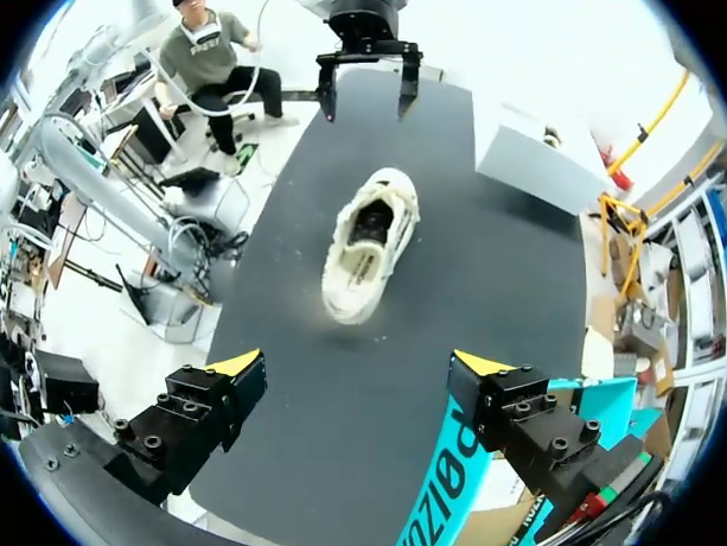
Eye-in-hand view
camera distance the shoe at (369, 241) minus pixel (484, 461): 153 mm
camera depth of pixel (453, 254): 398 mm
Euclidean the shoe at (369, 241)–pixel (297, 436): 306 mm
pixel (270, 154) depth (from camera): 1421 mm
